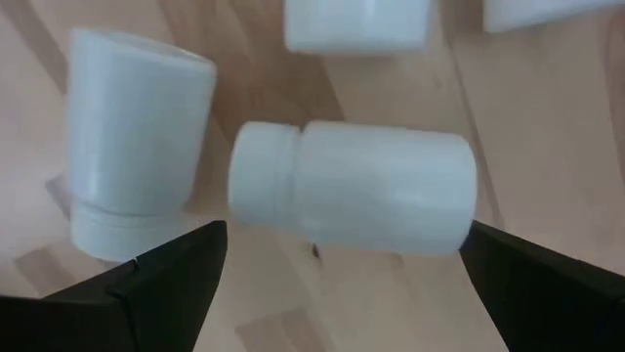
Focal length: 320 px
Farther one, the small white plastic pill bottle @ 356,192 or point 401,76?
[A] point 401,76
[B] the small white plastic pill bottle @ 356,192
A
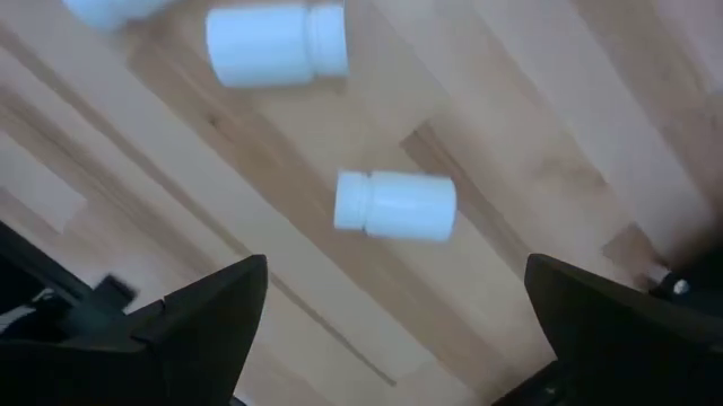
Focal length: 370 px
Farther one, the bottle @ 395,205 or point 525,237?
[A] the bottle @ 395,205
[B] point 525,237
B
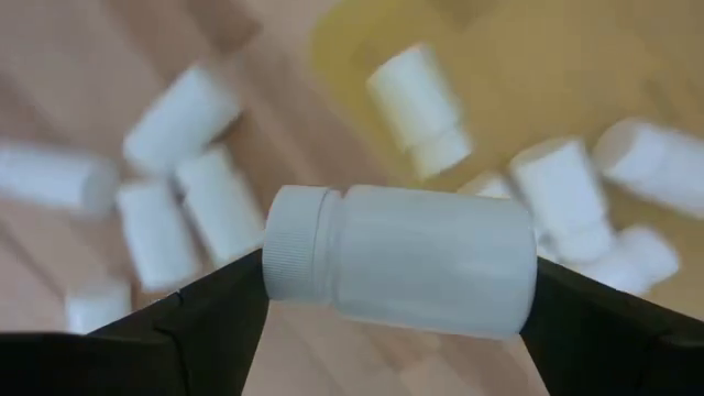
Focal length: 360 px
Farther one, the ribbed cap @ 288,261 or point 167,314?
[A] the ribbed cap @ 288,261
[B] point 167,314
A
